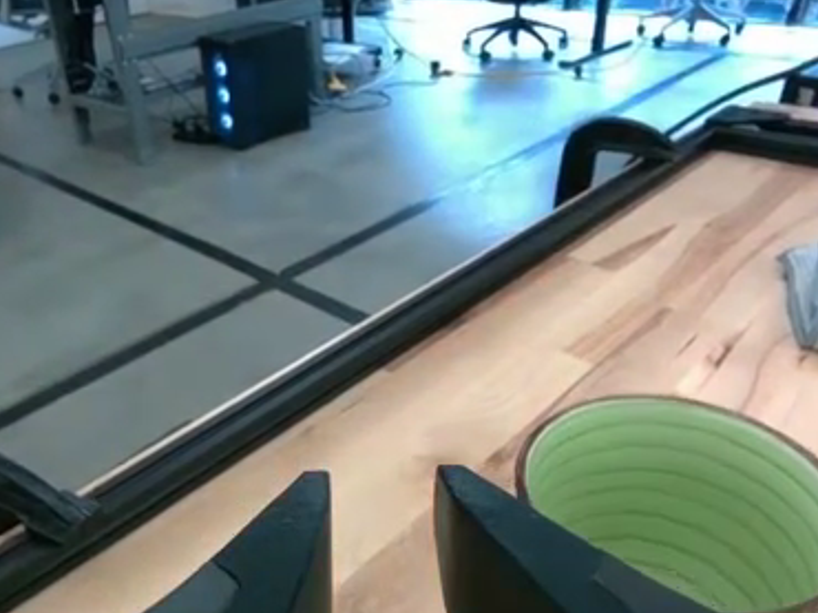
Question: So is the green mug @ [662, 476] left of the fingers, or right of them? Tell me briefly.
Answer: Confirmed: right.

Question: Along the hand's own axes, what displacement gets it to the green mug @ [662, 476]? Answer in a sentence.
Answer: It's 10.4 cm to the right, 5.6 cm down and 11.2 cm forward in the gripper's frame.

